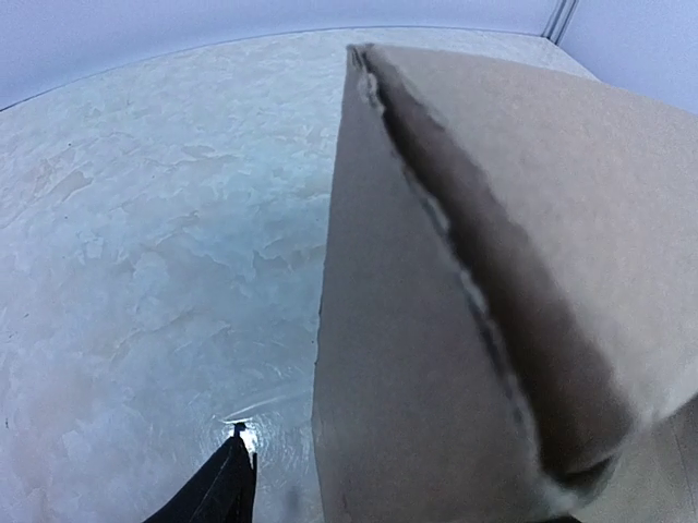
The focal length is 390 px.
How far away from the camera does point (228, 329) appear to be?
21.0 centimetres

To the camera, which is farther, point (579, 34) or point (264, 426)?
point (579, 34)

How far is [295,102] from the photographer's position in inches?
13.23

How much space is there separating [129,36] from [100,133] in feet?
0.594

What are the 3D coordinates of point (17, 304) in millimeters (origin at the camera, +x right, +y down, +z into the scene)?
(-225, 29, 192)

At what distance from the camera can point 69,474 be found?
14.7cm

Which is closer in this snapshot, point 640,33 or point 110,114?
point 110,114

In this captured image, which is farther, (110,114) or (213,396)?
(110,114)

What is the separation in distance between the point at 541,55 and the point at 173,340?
2.167ft

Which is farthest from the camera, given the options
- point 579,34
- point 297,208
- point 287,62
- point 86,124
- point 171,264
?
point 579,34

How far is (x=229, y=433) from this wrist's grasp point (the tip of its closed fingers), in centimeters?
11.2

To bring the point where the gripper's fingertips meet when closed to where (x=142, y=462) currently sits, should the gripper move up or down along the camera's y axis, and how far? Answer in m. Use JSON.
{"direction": "down", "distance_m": 0.053}

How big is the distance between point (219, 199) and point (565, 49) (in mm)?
783

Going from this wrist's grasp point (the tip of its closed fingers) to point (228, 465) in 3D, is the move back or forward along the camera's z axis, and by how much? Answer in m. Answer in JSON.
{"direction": "back", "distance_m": 0.018}

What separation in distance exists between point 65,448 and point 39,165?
0.249 metres

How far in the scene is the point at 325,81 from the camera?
365mm

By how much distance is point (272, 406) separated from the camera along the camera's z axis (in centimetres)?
19.0

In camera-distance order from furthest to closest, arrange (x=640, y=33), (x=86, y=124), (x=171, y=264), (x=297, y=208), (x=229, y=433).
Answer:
(x=640, y=33) > (x=86, y=124) > (x=297, y=208) > (x=171, y=264) > (x=229, y=433)

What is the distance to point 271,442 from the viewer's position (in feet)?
0.588

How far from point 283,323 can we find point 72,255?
0.158m

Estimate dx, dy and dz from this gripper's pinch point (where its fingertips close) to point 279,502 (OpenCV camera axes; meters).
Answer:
(-0.036, 0.068, 0.068)

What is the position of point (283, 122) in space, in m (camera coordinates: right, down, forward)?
(-0.059, -0.121, 0.317)

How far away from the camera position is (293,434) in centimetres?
18.3

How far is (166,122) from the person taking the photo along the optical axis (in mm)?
302

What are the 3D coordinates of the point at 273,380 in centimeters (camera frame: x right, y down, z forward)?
(-4.1, 6.4, 19.8)

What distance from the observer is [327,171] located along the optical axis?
29.2 centimetres

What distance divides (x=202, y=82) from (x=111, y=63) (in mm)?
169
